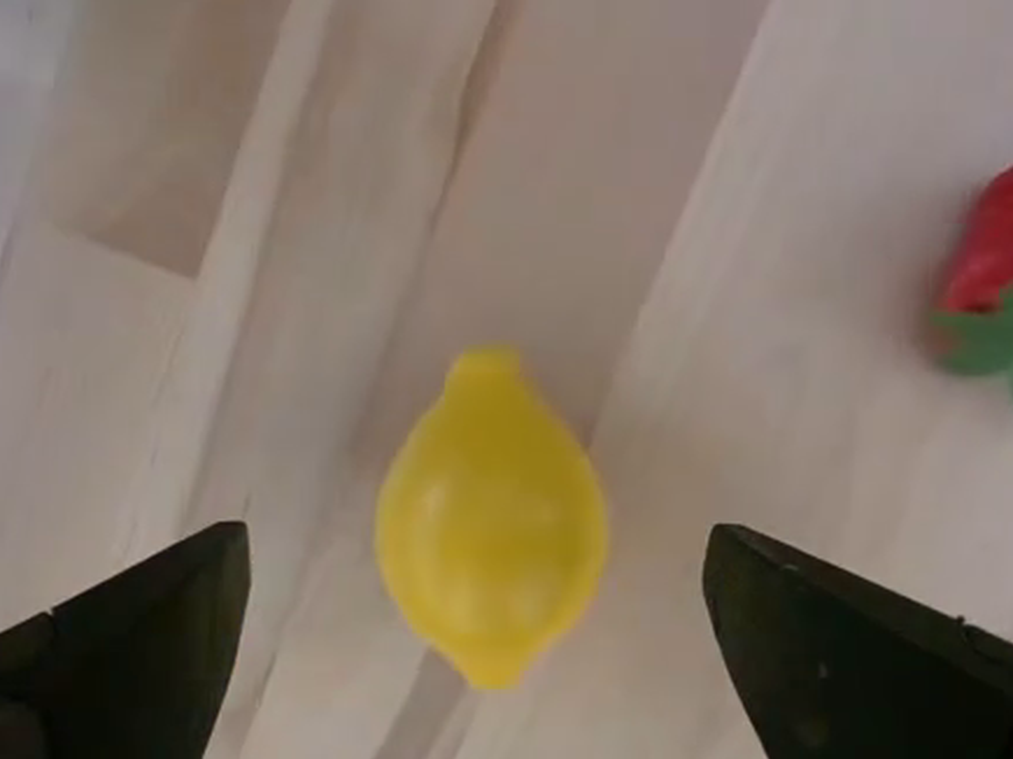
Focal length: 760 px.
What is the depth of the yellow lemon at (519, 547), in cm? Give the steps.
Actual size ≈ 4.2 cm
Endpoints: (410, 438), (581, 609)
Size in the image = √((581 − 410)² + (609 − 438)²) = 242 px
Distance = focal length × actual size ÷ size in the image = 760 × 4.2 ÷ 242 = 13.2 cm
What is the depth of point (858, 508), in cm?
15.2
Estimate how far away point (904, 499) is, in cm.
15.1
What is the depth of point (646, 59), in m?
0.15
